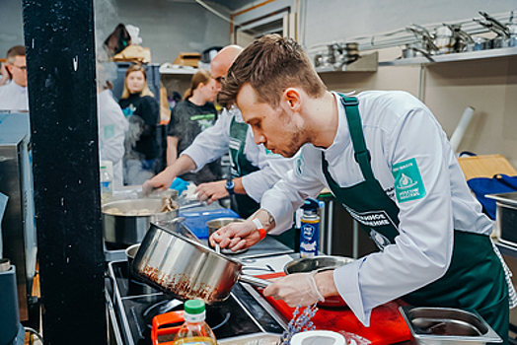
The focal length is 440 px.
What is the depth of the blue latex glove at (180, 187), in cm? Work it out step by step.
Endpoints: (188, 182), (178, 195)
True size ≈ 10.1 cm
Apparent size = √((188 − 178)² + (195 − 182)²) = 16 px
Depth = focal length × true size / apparent size = 440 × 10.1 / 16 = 277.8 cm
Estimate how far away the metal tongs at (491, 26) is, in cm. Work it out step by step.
Endpoints: (478, 12), (510, 33)
True size ≈ 20.4 cm
Apparent size = √((510 − 478)² + (33 − 12)²) = 38 px
Depth = focal length × true size / apparent size = 440 × 20.4 / 38 = 236.2 cm
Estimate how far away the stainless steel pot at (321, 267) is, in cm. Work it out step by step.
Endpoints: (289, 261), (351, 261)
True size ≈ 18.3 cm
Apparent size = 351 − 289 = 62 px
Depth = focal length × true size / apparent size = 440 × 18.3 / 62 = 129.9 cm
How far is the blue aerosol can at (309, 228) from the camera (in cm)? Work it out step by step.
Endpoints: (310, 199), (308, 257)
True size ≈ 20.2 cm
Apparent size = √((310 − 308)² + (257 − 199)²) = 58 px
Depth = focal length × true size / apparent size = 440 × 20.2 / 58 = 153.2 cm
